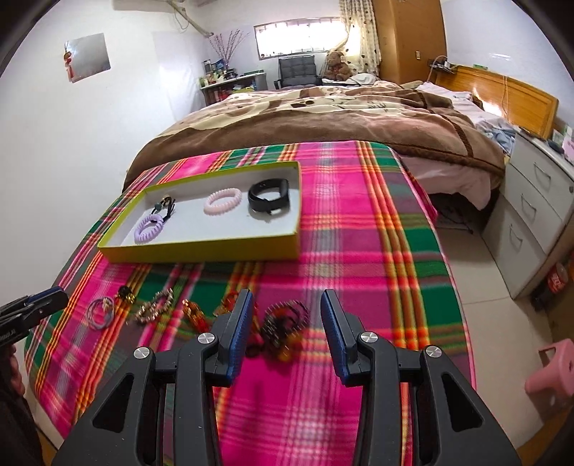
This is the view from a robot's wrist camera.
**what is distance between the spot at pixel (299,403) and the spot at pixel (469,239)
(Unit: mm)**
1091mm or so.

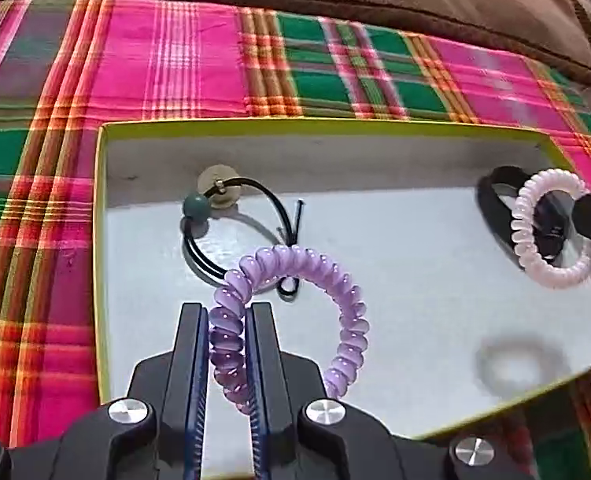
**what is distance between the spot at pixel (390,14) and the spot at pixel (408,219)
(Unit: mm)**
524mm or so.

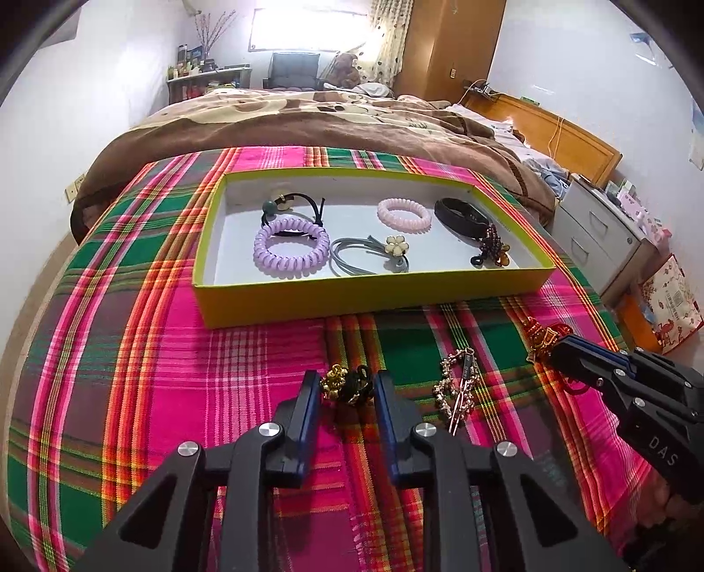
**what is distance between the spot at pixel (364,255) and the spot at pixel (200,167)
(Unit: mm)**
267mm or so.

